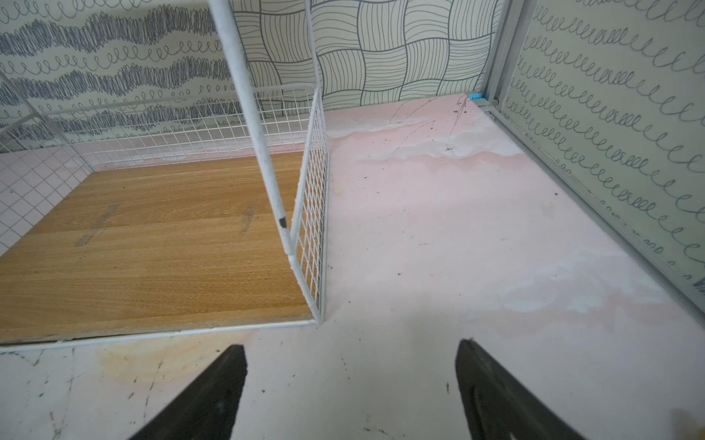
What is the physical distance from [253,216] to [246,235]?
0.021m

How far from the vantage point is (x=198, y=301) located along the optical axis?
17.8 centimetres

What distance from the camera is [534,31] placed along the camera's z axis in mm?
347

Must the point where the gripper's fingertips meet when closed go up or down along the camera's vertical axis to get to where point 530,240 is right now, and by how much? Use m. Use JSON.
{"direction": "up", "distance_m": 0.031}

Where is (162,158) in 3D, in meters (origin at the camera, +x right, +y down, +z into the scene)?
(-0.247, -0.070, 0.326)

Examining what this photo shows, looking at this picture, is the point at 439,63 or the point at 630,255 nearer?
the point at 630,255

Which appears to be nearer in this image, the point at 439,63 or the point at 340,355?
the point at 340,355

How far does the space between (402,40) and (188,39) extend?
30.9 centimetres

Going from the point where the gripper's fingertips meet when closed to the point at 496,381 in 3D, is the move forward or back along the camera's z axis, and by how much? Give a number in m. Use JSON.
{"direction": "back", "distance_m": 0.022}

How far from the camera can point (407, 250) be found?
8.20 inches

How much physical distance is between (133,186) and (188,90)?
19.0cm

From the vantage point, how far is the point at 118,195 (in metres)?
0.267

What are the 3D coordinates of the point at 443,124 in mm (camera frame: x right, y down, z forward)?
(129, -116, 339)

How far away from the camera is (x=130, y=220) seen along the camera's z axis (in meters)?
0.238

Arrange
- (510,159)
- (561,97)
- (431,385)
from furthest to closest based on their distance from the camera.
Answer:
1. (561,97)
2. (510,159)
3. (431,385)

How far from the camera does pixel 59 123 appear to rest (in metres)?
0.398

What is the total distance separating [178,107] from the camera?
402mm

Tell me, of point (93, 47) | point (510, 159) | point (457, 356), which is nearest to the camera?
point (457, 356)

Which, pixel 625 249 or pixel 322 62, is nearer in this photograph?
pixel 625 249

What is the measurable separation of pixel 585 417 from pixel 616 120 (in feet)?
0.918

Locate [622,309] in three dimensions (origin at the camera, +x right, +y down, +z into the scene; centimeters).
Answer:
(18.2, 5.9, 16.4)

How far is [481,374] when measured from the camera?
78 mm

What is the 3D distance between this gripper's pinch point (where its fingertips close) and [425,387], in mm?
79

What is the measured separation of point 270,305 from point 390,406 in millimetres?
95

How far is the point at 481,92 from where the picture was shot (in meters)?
0.436

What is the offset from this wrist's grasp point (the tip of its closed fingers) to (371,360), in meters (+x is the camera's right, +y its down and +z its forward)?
(0.013, 0.035, 0.061)

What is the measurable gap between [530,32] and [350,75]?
26.5cm
